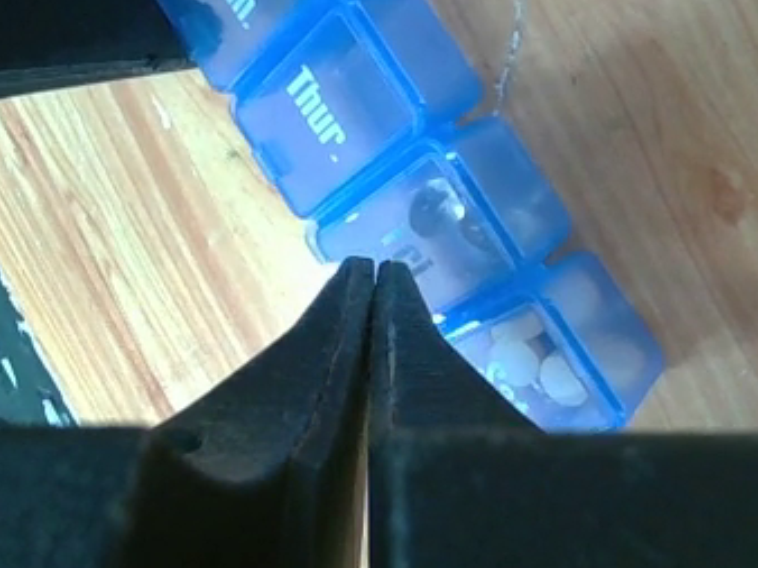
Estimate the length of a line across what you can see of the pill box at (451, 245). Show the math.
True size ≈ 2.6 cm
Opposite edges: (395, 163), (483, 293)
Size in the image = √((483 − 395)² + (293 − 163)²) = 157 px
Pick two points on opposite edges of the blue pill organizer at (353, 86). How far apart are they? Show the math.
True size ≈ 3.5 cm
Opposite edges: (310, 222), (470, 115)
Size in the image = √((470 − 310)² + (222 − 115)²) = 192 px
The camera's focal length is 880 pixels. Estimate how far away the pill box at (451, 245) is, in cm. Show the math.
Distance = focal length × true size / size in the image = 880 × 2.6 / 157 = 14.6 cm
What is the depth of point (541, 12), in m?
0.145
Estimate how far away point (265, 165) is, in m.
0.162
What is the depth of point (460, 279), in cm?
14.3
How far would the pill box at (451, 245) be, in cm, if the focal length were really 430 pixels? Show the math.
Distance = focal length × true size / size in the image = 430 × 2.6 / 157 = 7.1 cm
